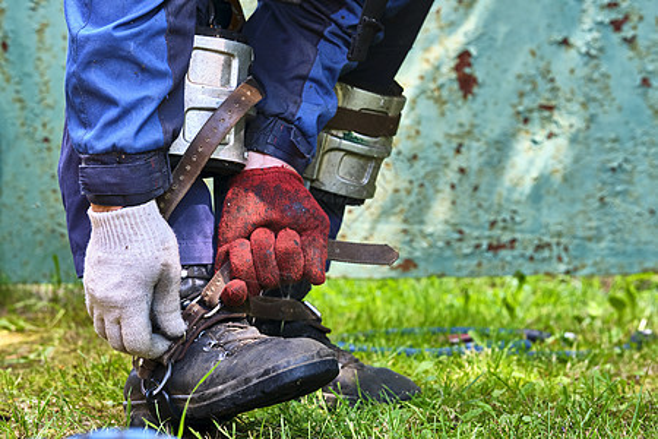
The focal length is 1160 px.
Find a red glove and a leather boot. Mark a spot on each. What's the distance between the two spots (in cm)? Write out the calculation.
Red glove: at (271, 233), depth ~ 146.8 cm
Leather boot: at (230, 373), depth ~ 137.7 cm
Difference across the image ~ 17.1 cm
Depth difference = 146.8 - 137.7 = 9.1 cm
Total distance = sqrt(difference across the image**2 + depth difference**2) = sqrt(17.1**2 + 9.1**2) = 19.4 cm
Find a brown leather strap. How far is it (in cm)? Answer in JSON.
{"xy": [208, 142], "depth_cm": 145.9}
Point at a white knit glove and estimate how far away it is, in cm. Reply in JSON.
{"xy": [133, 280], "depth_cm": 135.0}
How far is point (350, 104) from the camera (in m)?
1.66
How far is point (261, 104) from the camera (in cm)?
153.7
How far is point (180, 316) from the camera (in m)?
1.43
